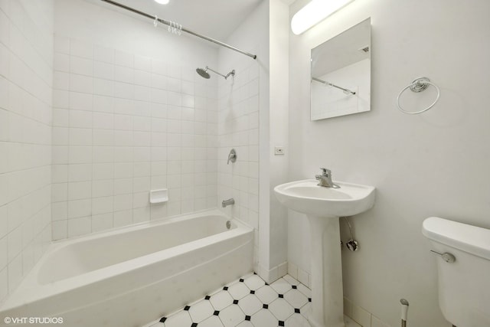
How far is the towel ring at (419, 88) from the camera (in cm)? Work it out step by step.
Endpoints: (400, 111), (435, 84)
Actual size ≈ 21.5 cm
Size in pixels = √((435 - 400)² + (111 - 84)²) = 44 px
Focal length ≈ 170 px
Depth = focal length · actual size / size in pixels = 170 · 21.5 / 44 = 83.1 cm
